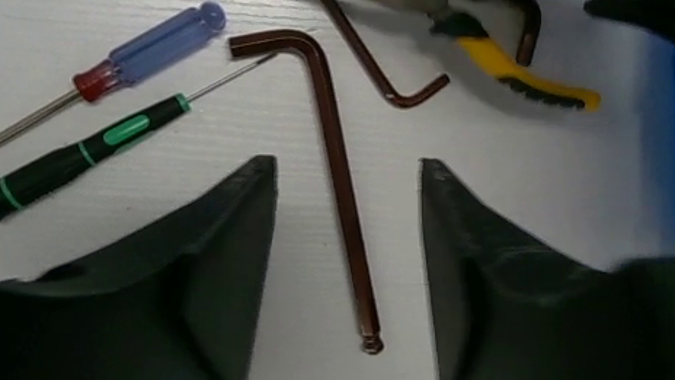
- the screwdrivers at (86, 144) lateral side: left
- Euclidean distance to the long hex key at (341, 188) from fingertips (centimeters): 14.7
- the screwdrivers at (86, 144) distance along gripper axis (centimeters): 6.7
